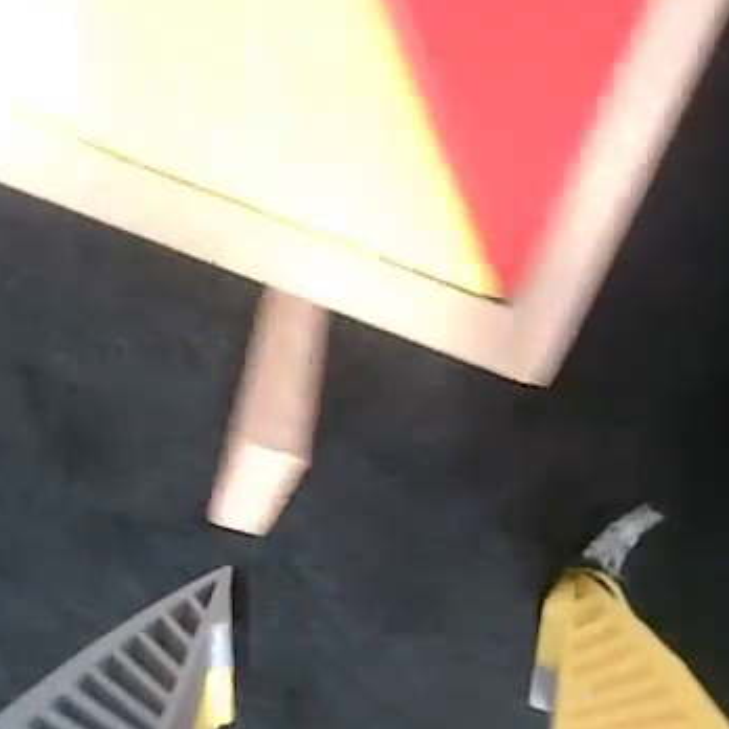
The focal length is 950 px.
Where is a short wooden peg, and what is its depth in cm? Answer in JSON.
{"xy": [273, 411], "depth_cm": 14.7}
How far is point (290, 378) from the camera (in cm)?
14.9
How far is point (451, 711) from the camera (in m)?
0.183
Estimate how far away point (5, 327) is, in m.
0.162
